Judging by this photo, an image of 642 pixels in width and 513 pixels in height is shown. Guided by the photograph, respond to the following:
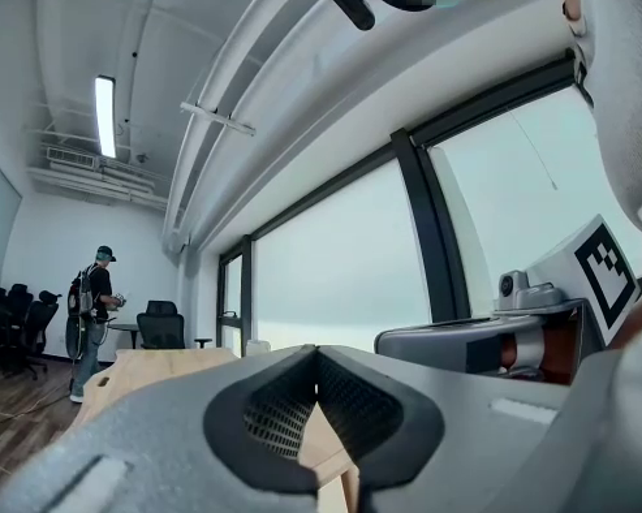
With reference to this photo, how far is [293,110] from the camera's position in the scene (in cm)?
87.2

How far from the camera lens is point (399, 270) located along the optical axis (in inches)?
33.79

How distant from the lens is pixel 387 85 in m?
0.58

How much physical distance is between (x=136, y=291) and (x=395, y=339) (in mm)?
3802

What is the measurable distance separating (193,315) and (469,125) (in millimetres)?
3212

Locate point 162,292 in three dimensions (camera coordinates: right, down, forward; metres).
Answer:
(-2.650, 0.624, 2.712)

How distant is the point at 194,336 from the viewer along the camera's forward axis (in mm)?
2181

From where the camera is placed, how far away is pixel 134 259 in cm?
247.4

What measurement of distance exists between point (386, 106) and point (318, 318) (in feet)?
3.81

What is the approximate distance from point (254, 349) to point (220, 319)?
6.812 feet

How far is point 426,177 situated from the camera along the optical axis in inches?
28.25

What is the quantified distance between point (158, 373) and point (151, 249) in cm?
305.5

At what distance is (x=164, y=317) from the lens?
66.89 inches

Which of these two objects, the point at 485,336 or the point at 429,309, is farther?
the point at 429,309

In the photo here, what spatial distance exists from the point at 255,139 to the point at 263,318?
1405mm

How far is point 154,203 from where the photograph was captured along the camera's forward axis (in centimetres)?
261.9

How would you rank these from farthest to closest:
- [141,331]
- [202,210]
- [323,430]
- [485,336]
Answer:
[202,210], [141,331], [323,430], [485,336]

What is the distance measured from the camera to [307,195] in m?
1.31

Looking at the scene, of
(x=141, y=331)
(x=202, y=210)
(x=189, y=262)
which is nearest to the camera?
(x=141, y=331)

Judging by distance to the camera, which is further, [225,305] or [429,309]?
[225,305]

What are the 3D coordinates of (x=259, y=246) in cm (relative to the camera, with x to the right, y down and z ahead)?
(-60.4, -9.5, 187.8)

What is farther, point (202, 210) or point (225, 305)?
point (225, 305)

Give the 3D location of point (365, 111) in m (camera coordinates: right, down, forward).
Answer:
(0.190, -0.607, 0.698)
